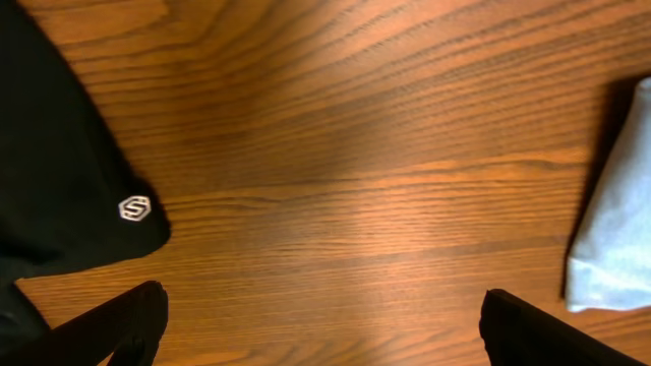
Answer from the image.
Along the gripper's axis, how far is the small white logo at [134, 206] ahead of the jaws? Roughly is fine.
About 121 mm.

Relative to my gripper, is the small white logo at [134, 206] on the left or the right?
Hmm, left.

